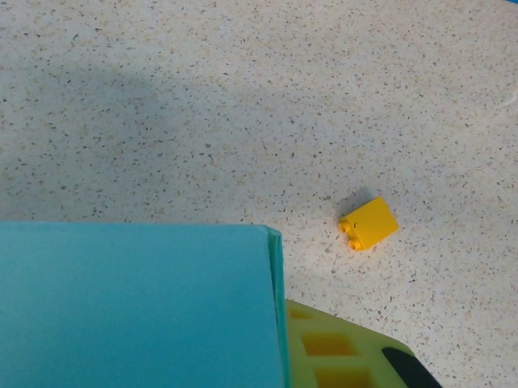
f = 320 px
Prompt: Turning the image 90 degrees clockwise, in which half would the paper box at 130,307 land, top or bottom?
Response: top

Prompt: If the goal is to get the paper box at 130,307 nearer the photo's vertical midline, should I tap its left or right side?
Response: left

